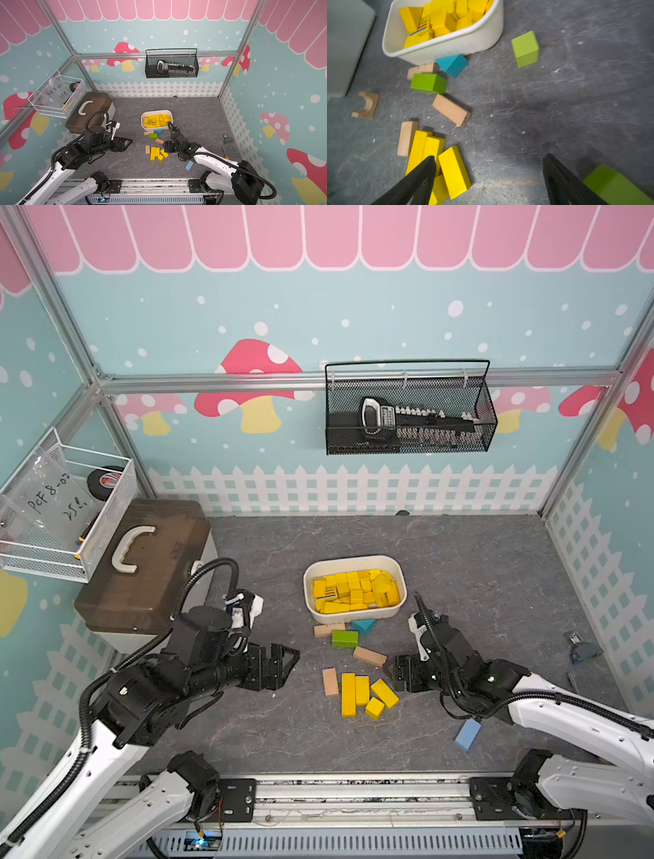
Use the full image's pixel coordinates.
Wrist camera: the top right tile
- What distance is the green block at [613, 186] from the camera at in millimeters?
- 101 mm.
- On which side, left or right, of the fingers is the green block at [613, 186]?
- Right.
- How far up or down in the gripper frame must the TCP shift to be aligned with the green block at [613, 186] in millimeters?
- Down by 21 mm.
